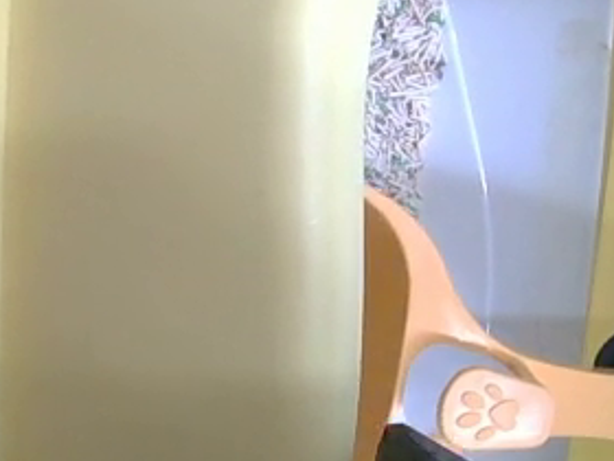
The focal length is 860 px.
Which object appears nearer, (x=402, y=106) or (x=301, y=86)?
(x=301, y=86)

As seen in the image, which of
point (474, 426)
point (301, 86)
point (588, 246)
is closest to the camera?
point (301, 86)

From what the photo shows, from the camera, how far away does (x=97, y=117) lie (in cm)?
12.5

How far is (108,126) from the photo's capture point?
125 millimetres

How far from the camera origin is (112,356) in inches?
4.94

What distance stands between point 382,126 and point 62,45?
242mm

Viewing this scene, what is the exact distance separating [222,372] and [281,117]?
36 mm

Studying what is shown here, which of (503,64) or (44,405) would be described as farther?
(503,64)

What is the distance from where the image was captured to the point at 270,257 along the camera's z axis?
119 mm

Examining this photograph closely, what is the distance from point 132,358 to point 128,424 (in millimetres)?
10

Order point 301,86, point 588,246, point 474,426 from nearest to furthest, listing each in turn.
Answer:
point 301,86, point 474,426, point 588,246

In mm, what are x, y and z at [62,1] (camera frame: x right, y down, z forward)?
(-36, -34, 126)

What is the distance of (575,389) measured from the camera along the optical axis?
22.8cm

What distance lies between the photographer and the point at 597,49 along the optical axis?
33.9 cm

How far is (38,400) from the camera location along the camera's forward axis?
130mm

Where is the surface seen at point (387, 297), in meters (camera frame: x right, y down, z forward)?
(0.019, 0.016, 0.212)

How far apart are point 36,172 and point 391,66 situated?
241 mm

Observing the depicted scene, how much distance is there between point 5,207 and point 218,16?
4.5cm

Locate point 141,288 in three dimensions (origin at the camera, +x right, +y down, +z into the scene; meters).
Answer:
(-0.024, 0.008, 0.124)

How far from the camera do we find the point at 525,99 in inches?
14.01

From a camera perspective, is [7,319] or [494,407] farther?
[494,407]

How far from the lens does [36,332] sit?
0.426 ft

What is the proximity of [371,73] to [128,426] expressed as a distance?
9.66 inches
